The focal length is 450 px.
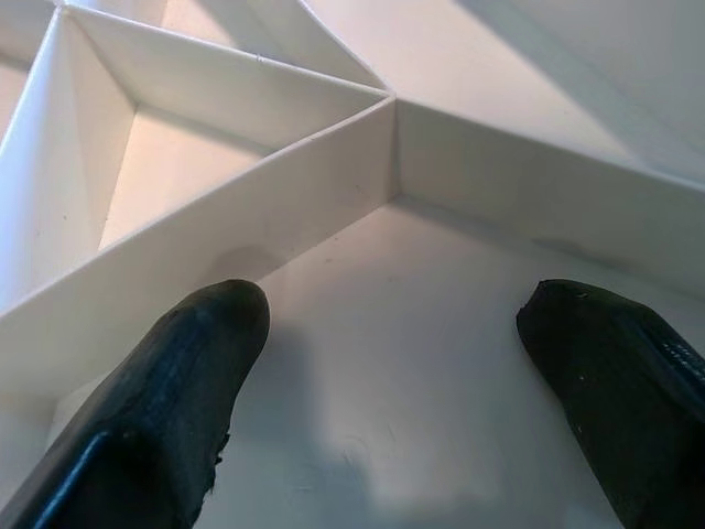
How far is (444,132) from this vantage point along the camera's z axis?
94mm

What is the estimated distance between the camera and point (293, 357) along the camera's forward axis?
0.11m

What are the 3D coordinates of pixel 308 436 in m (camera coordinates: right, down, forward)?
(-0.011, 0.038, 0.097)

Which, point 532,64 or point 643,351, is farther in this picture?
point 532,64

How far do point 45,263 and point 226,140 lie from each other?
0.190 ft

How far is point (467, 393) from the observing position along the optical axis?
96 mm

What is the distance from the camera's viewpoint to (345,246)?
0.12 m

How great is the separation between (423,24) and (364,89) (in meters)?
0.06

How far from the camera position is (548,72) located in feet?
0.42

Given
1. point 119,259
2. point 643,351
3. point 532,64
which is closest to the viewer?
point 643,351

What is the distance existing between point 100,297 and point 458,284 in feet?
0.26

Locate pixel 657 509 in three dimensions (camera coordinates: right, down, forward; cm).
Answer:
(4.3, 3.5, 6.4)

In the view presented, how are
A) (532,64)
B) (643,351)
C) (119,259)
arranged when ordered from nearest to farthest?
(643,351) < (119,259) < (532,64)

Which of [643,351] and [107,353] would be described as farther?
[107,353]

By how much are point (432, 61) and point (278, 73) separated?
0.05 meters

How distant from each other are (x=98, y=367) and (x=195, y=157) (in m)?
0.06

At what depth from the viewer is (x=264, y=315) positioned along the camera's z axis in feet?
0.32

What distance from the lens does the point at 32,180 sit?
0.350 ft

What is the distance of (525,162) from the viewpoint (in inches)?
3.51

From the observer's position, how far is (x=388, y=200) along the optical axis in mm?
119

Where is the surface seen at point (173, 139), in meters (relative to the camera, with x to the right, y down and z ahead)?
(-0.058, -0.038, 0.138)

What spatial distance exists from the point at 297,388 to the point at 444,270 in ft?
0.15
